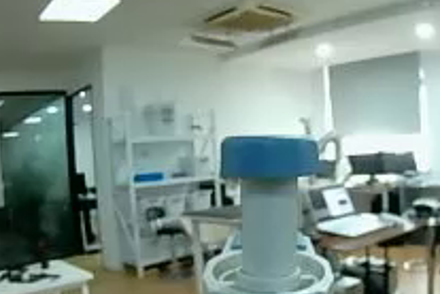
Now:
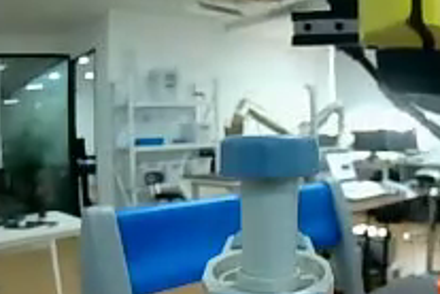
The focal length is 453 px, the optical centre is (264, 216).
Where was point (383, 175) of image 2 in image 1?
[382, 201]
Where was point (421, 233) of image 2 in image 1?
[422, 261]
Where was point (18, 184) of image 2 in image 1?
[21, 219]
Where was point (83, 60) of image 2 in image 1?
[80, 95]
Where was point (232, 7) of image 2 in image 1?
[225, 39]
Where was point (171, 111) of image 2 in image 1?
[169, 146]
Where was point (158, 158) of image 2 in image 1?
[158, 193]
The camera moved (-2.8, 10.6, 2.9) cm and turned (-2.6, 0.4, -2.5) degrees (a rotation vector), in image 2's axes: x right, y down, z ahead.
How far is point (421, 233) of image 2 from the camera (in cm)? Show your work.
Same point in image 1: (422, 261)
Lens distortion: too large to triangulate
Depth by eye ≈ 463.3 cm
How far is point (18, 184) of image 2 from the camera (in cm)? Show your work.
Same point in image 1: (21, 219)
Lens distortion: too large to triangulate
Depth by eye ≈ 521.1 cm
